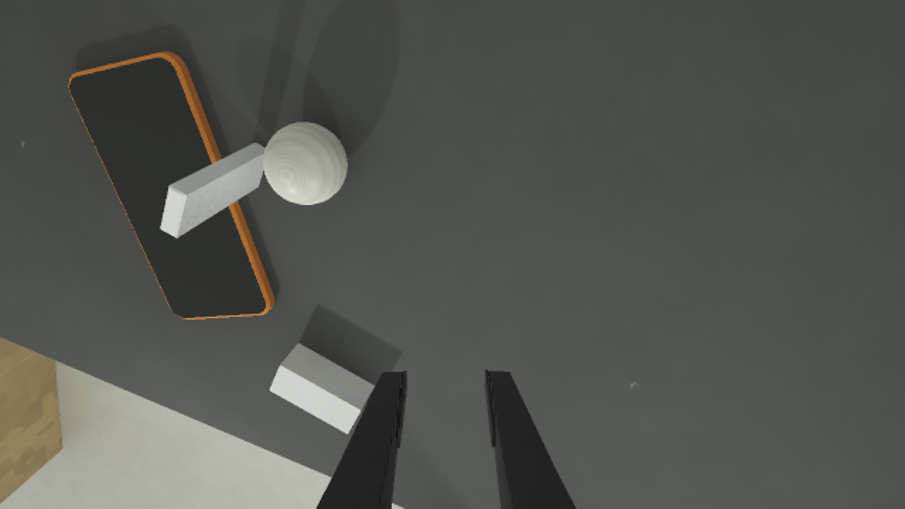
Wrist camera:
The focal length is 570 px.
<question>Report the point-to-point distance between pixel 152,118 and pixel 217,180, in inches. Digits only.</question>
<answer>3.0</answer>
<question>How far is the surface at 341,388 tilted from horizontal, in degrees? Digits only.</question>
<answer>90</answer>
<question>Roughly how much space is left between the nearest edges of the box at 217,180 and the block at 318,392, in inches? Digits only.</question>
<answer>4.1</answer>
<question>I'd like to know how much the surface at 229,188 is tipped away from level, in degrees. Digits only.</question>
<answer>90</answer>
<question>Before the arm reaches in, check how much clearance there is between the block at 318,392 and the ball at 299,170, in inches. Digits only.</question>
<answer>4.3</answer>
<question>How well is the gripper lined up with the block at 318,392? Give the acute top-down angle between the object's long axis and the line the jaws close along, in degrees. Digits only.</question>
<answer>26</answer>
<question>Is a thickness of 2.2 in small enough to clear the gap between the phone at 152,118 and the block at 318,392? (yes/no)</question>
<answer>no</answer>
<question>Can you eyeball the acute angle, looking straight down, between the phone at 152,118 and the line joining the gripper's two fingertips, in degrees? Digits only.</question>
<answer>77</answer>
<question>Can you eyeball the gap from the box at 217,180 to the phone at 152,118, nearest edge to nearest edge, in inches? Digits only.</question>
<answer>0.4</answer>
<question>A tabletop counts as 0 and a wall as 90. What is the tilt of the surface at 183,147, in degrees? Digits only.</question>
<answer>0</answer>
